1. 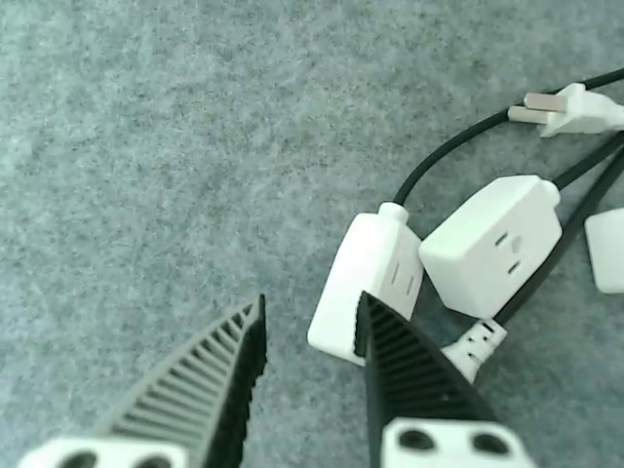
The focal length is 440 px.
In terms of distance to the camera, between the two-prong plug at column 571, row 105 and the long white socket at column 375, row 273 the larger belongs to the two-prong plug.
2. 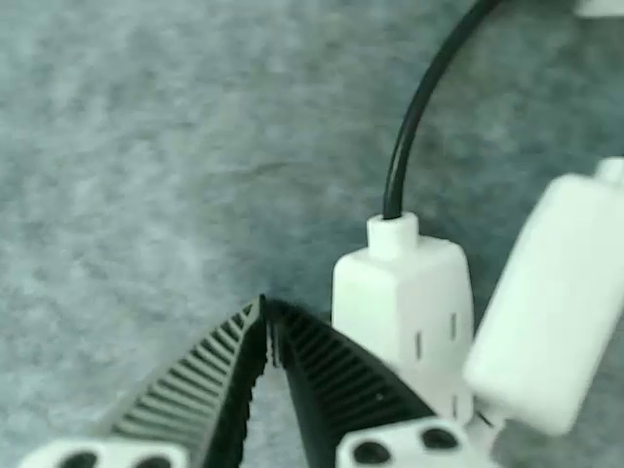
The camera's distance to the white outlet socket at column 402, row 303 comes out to 96 mm.
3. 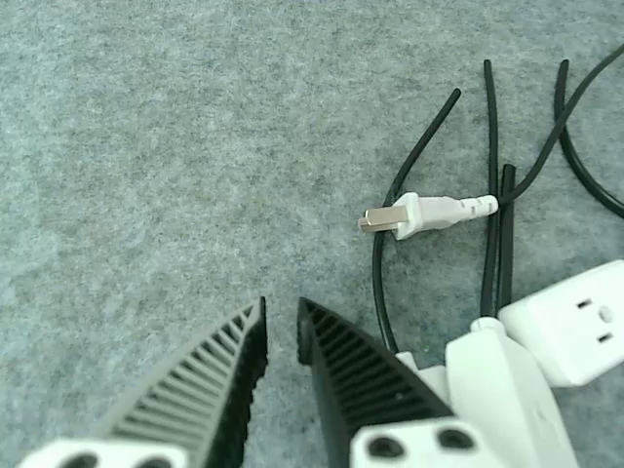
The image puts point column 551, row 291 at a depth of 150 mm.
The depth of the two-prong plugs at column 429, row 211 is 168 mm.
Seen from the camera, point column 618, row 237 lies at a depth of 185 mm.
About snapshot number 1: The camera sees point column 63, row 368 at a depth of 167 mm.
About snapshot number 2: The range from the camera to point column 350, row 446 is 72 mm.
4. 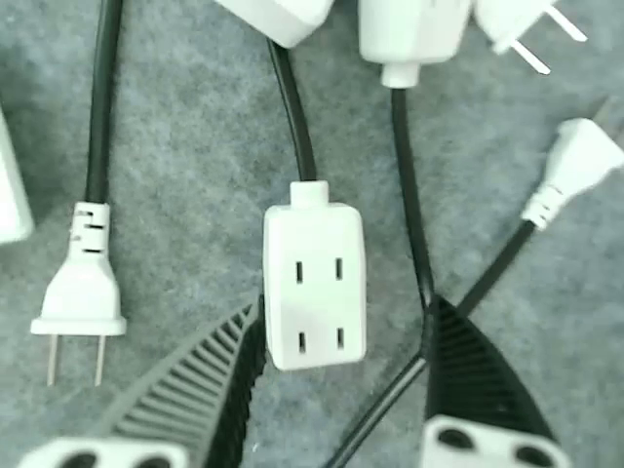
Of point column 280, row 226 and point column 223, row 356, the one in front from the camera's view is point column 223, row 356.
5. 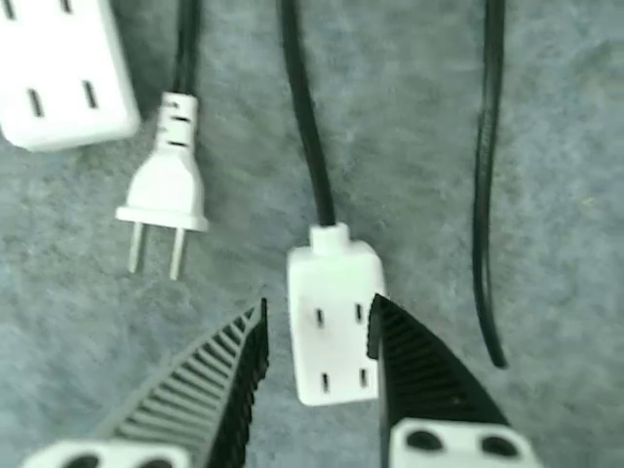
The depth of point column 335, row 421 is 167 mm.
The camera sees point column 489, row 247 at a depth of 159 mm.
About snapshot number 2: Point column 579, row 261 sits 92 mm from the camera.
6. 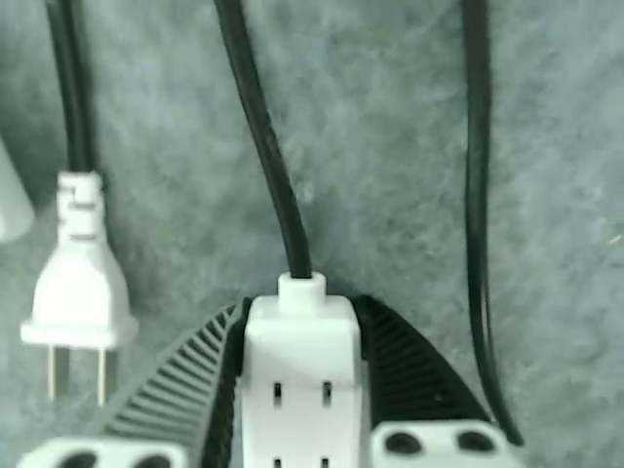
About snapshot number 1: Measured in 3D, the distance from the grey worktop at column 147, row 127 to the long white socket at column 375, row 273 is 115 mm.
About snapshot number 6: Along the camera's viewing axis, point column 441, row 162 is 114 mm out.
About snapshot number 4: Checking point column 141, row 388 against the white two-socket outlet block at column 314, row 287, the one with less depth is point column 141, row 388.
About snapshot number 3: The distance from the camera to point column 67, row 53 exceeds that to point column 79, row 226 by 38 mm.
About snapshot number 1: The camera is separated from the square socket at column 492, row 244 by 146 mm.
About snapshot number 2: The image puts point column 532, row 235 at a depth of 95 mm.
